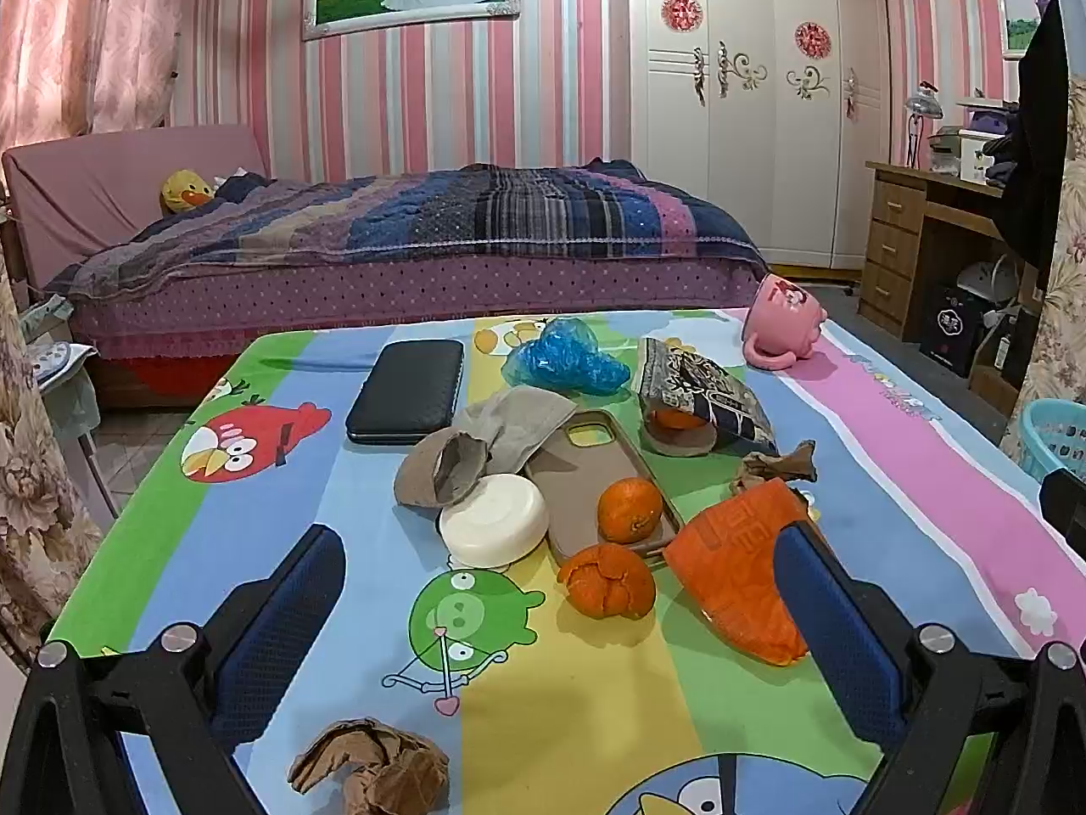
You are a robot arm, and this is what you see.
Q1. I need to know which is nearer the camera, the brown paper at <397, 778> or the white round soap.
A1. the brown paper

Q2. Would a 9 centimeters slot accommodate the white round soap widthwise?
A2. yes

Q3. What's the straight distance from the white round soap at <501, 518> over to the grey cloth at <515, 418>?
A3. 10 centimeters

